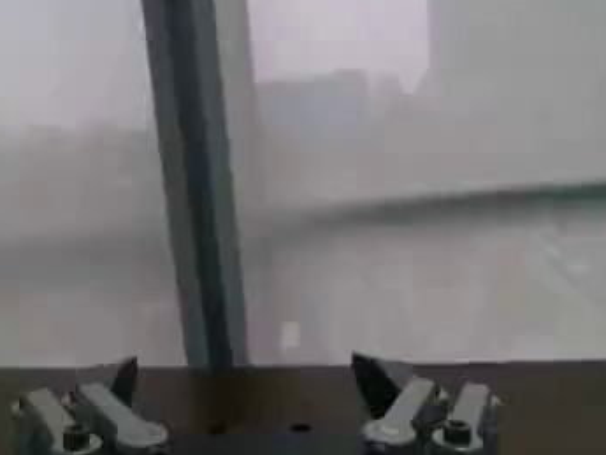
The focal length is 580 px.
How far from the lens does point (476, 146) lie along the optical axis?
77.6 cm

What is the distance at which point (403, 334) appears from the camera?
0.840 m

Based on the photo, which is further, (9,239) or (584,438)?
(9,239)

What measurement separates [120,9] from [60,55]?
0.356 ft

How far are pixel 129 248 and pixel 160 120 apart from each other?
0.639 ft

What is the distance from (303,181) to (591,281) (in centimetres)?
39.5

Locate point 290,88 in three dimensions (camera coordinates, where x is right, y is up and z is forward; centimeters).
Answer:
(-1.9, 18.6, 77.9)

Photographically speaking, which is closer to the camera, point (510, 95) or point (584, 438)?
point (584, 438)

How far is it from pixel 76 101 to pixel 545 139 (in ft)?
2.072

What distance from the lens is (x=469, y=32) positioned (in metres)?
0.751

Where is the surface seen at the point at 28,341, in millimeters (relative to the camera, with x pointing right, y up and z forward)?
(-434, -181, 854)

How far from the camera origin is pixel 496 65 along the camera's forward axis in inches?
29.75

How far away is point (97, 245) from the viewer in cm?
82.8

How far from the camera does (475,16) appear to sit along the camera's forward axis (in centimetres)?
74.7

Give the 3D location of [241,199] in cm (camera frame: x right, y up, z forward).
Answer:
(-9.0, 4.0, 81.8)

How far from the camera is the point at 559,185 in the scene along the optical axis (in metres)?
0.778

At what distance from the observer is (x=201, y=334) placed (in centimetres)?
85.1

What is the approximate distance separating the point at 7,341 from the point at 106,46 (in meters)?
0.484

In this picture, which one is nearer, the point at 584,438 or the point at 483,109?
the point at 584,438

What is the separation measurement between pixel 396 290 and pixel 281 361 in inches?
7.77

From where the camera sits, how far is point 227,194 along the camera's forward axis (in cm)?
81.6
